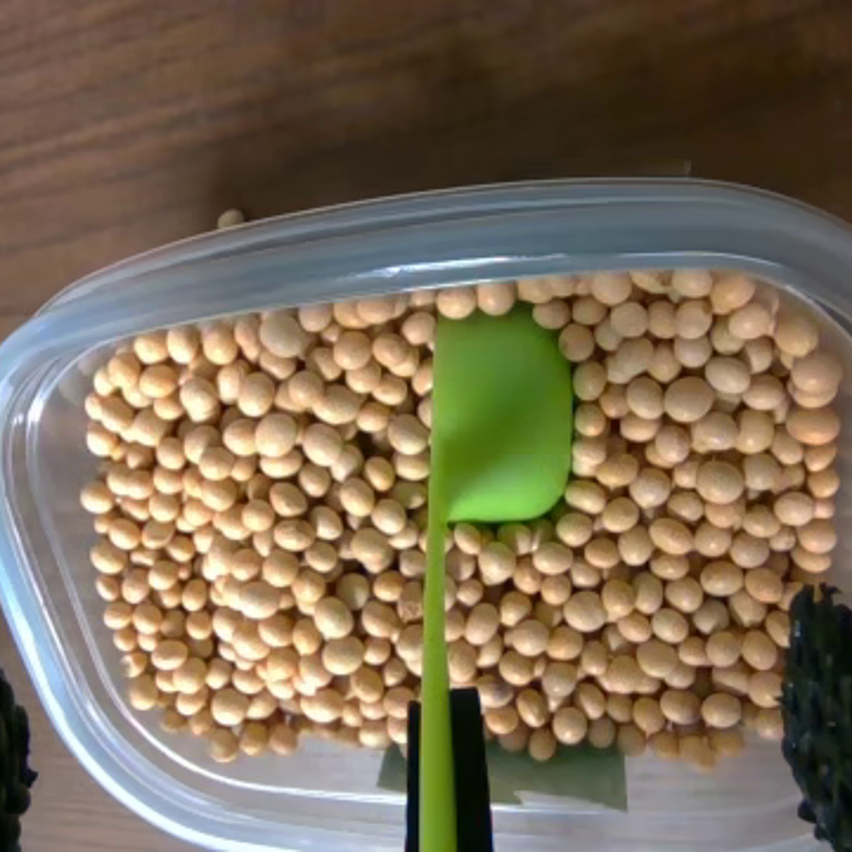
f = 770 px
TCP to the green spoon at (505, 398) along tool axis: 4.8 cm
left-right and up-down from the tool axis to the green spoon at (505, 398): 2.2 cm to the right, 2.1 cm up
